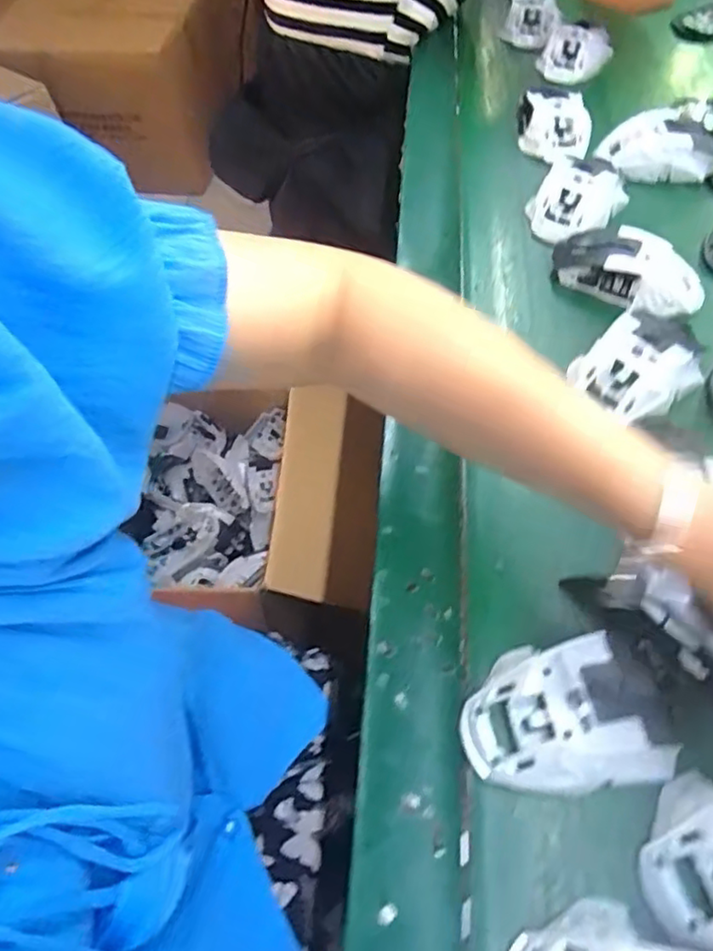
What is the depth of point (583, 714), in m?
0.288
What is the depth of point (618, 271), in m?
0.471
